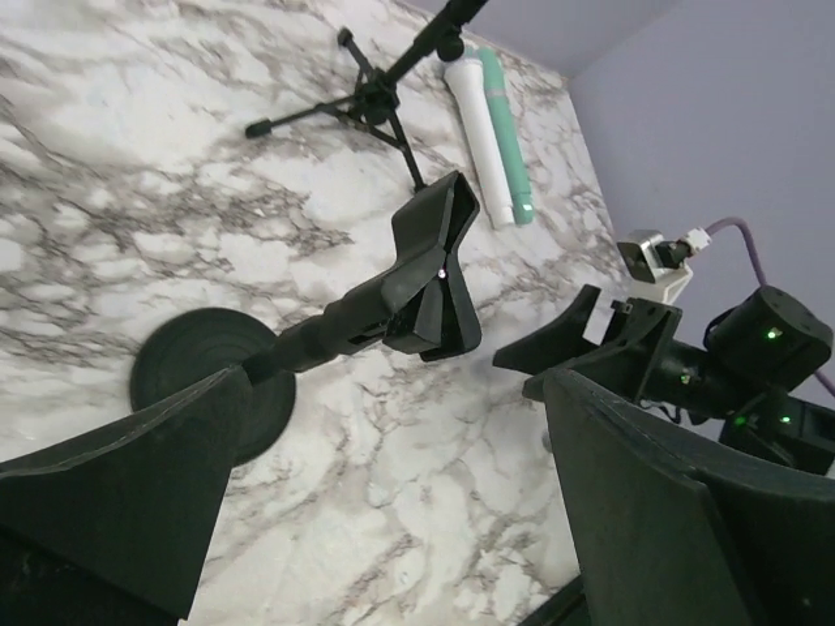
Q1. If we cropped this photo down to only its right half, would the part of the black round-base stand @ column 201, row 342 still be in it?
A1. no

Q2. To get the black round-base stand @ column 201, row 342 out of the picture by the shortest sideways route, do I slide it left or right?
A2. left

